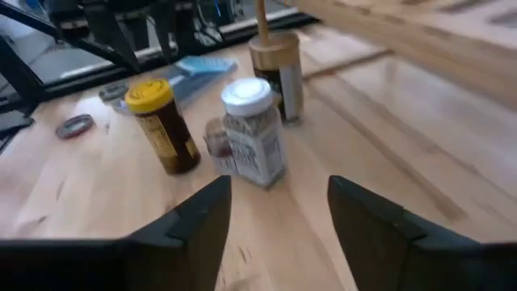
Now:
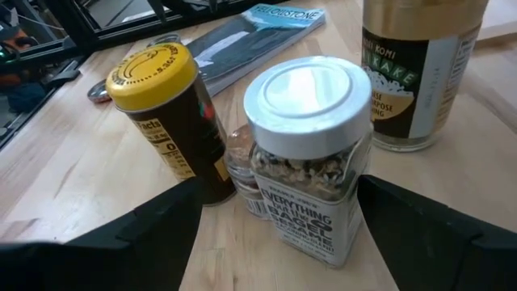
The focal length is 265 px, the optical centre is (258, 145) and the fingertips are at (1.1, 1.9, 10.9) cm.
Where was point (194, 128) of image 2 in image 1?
[175, 121]
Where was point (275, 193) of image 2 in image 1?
[233, 139]
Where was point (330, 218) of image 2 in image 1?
[253, 147]
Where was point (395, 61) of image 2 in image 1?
[269, 79]
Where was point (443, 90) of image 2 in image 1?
[293, 92]
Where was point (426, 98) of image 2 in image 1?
[287, 96]
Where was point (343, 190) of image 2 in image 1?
[259, 129]
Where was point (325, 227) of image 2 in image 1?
[253, 154]
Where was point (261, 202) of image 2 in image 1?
[222, 160]
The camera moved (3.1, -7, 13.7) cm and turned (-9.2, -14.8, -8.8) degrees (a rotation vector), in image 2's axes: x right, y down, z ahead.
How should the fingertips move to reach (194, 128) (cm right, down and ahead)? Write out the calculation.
Same point in image 1: (175, 121)
Lens distortion: small
Corrected for the turn = (175, 121) rotated by (9.2, 14.8, 8.8) degrees = (252, 72)
Shift in x = 252 - 194 = 58 px
Pixels from centre = 252 - 258 = -6 px
Depth = (focal length * move right - pixels from centre * move ahead) / shift = (265 * 3.1 - (-6) * 13.7) / 58 = (821.5 - (-82.2)) / 58 = 903.7 / 58 = 15.6 cm
Right of the camera = (x - centre x) * depth / focal length = (194 - 258) * 15.6 / 265 = -3.8 cm
Down from the camera = (y - centre y) * depth / focal length = (128 - 145) * 15.6 / 265 = -1.0 cm
Offset = (right, down, depth) - fingertips = (-3.8, -1.0, 15.6) - (1.1, 1.9, 10.9) = (-4.9, -2.9, 4.7) cm
Would closing now pinch that exact spot? no
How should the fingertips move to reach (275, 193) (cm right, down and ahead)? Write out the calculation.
Same point in image 1: (233, 139)
Lens distortion: small
Corrected for the turn = (233, 139) rotated by (9.2, 14.8, 8.8) degrees = (307, 97)
Shift in y = 97 - 193 = -96 px
Pixels from centre = 97 - 145 = -48 px
Depth = (focal length * move down - pixels from centre * move ahead) / shift = (265 * (-7) - (-48) * 13.7) / (-96) = (-1855 - (-657.6)) / (-96) = -1197.4 / (-96) = 12.5 cm
Right of the camera = (x - centre x) * depth / focal length = (275 - 258) * 12.5 / 265 = 0.8 cm
Down from the camera = (y - centre y) * depth / focal length = (193 - 145) * 12.5 / 265 = 2.3 cm
Offset = (right, down, depth) - fingertips = (0.8, 2.3, 12.5) - (1.1, 1.9, 10.9) = (-0.3, 0.4, 1.6) cm
Would closing now pinch that exact spot? maybe
